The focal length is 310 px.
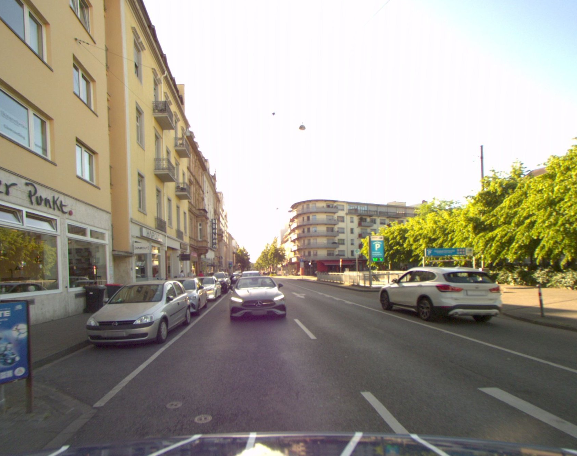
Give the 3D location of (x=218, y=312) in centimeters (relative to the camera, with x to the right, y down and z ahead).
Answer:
(-302, 354, 1258)

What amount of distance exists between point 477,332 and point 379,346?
3.91m

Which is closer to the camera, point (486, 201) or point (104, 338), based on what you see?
point (104, 338)

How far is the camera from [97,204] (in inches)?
507

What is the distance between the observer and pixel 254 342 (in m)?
7.48

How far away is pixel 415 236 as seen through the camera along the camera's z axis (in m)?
39.6

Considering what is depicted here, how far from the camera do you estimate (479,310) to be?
7727 mm

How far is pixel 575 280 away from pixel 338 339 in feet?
53.6

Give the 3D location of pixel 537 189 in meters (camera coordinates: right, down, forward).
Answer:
(13.17, -1.88, 19.02)

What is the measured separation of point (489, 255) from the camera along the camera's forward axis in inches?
980

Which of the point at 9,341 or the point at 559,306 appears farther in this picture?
the point at 559,306

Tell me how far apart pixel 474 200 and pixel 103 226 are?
1003 inches

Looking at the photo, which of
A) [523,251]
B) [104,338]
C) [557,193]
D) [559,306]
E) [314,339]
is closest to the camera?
[104,338]

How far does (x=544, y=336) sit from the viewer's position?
887 centimetres

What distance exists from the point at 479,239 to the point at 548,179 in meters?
8.05

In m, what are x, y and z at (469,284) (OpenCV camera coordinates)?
(4.35, 1.43, 8.11)

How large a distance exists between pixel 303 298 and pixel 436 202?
48.2 meters

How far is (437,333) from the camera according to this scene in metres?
8.64

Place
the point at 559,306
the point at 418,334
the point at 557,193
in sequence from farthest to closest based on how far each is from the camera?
the point at 557,193 → the point at 559,306 → the point at 418,334

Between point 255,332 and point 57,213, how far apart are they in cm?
788

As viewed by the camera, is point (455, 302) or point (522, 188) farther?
point (522, 188)

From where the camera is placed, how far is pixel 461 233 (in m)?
30.8

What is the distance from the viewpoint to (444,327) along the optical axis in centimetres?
820
